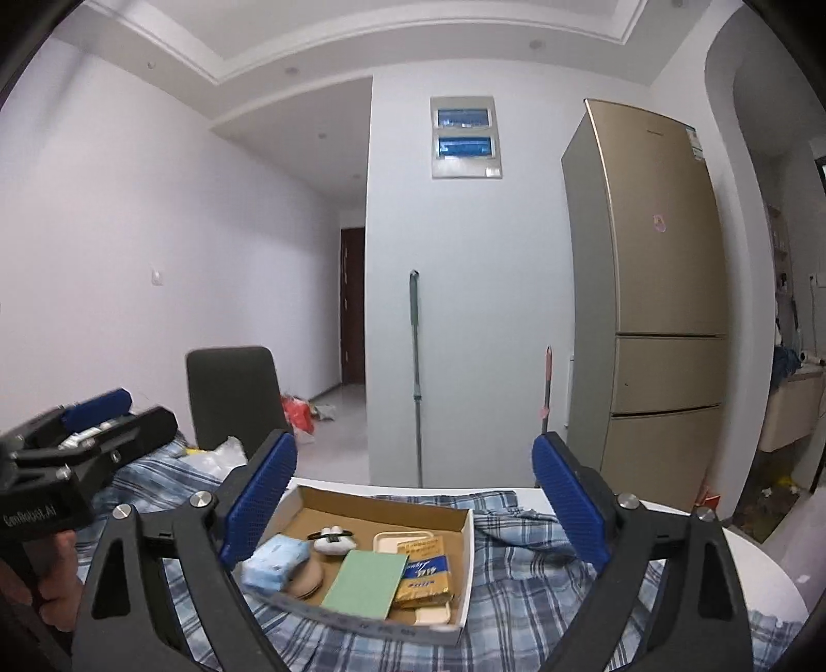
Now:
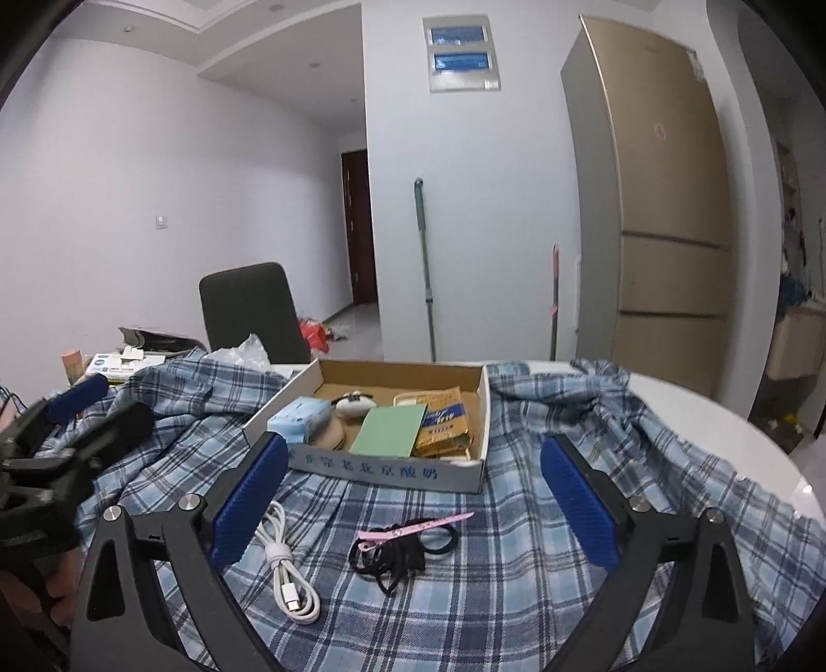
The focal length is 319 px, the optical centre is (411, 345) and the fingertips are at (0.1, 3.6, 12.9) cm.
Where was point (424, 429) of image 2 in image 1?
[404, 582]
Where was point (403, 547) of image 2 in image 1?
out of view
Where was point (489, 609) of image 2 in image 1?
out of view
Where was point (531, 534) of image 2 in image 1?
out of view
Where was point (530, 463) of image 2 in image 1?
[511, 617]
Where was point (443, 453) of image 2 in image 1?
[423, 605]
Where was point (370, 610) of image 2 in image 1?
out of view
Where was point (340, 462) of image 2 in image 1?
[317, 612]
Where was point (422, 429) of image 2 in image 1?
[402, 582]
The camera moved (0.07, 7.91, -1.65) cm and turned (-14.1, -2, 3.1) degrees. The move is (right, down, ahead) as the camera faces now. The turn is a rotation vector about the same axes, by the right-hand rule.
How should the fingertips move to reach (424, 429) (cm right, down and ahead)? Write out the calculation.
Match in image 1: (404, 582)
Lens distortion: too large to triangulate
Estimated depth ≈ 31.5 cm
Right of the camera ≈ 1.3 cm
Down from the camera ≈ 8.6 cm
From the fingertips = (right, down, depth) − fingertips = (1.3, 8.6, 31.5) − (0.1, 3.6, 12.9) = (1.2, 5.0, 18.6) cm
Would closing now pinch that exact spot? no
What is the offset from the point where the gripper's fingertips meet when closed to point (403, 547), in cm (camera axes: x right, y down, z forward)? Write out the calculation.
Match in image 1: out of view, so can't triangulate
Estimated depth ≈ 18.2 cm
Right of the camera ≈ -0.6 cm
Down from the camera ≈ 13.6 cm
From the fingertips = (right, down, depth) − fingertips = (-0.6, 13.6, 18.2) − (0.1, 3.6, 12.9) = (-0.7, 10.0, 5.3) cm
Would closing now pinch that exact spot? no
